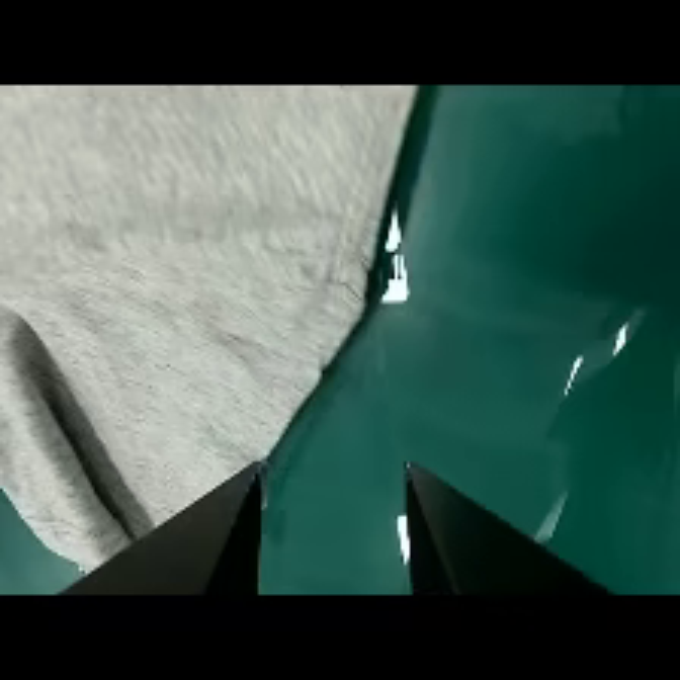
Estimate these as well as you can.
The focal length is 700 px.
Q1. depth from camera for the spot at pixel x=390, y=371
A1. about 26 cm

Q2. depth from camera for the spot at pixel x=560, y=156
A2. about 20 cm

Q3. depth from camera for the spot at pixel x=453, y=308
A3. about 24 cm

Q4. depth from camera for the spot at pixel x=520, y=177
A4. about 21 cm

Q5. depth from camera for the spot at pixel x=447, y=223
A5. about 22 cm

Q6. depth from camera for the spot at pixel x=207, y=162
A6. about 24 cm

